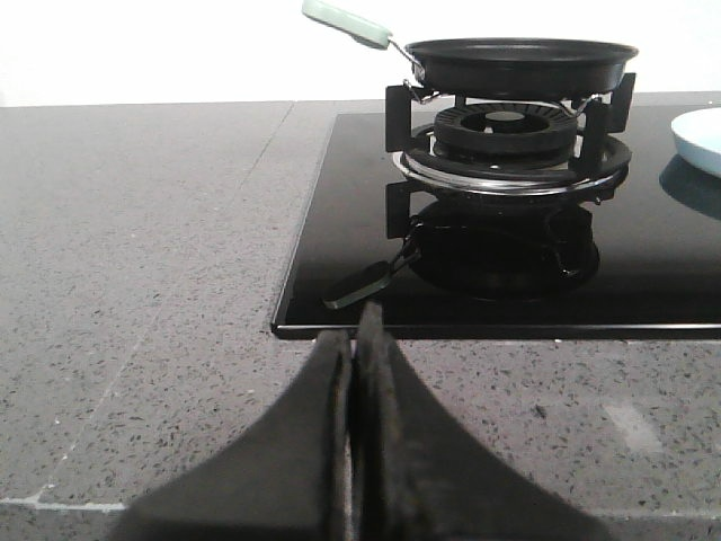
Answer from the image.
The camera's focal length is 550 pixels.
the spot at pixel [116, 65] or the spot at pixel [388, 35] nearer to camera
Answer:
Looks like the spot at pixel [388, 35].
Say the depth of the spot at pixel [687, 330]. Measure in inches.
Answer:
Roughly 9.6 in.
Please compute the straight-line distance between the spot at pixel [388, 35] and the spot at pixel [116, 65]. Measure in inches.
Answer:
Roughly 18.0 in in a straight line.
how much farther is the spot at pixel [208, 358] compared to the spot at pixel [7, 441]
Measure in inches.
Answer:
by 1.5 in
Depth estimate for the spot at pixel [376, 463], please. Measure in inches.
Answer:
It's 3.2 in away.
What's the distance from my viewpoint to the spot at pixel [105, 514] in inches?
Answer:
I'd say 6.8 in.
